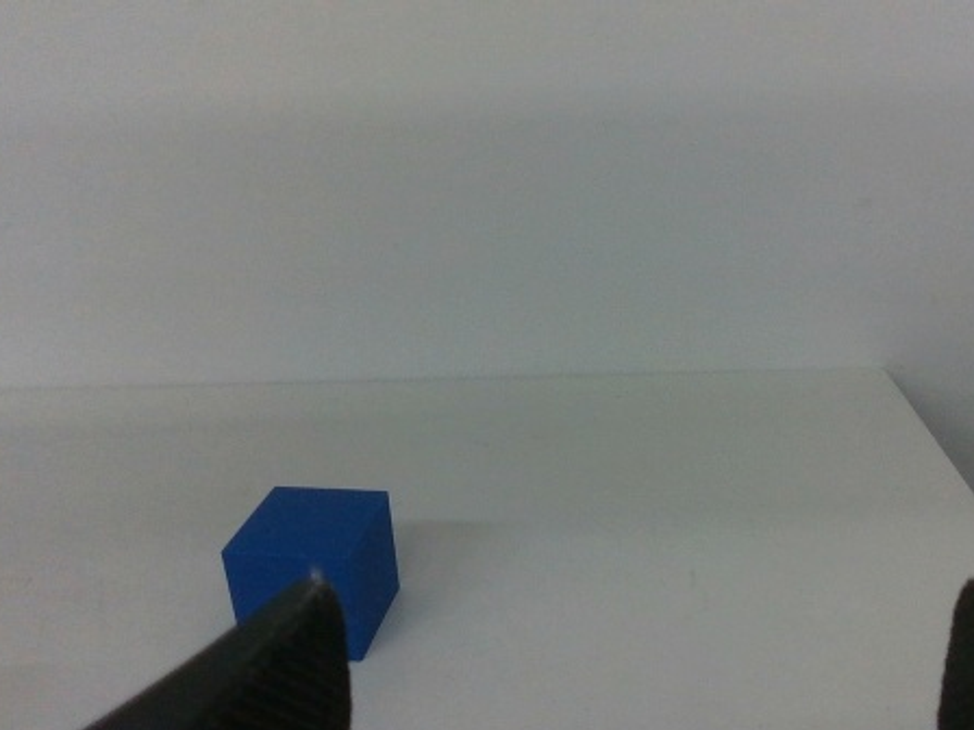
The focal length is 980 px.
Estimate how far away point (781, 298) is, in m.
0.648
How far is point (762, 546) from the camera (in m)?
0.475
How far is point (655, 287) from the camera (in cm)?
64.3
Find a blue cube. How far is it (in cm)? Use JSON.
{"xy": [316, 529], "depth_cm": 39.5}
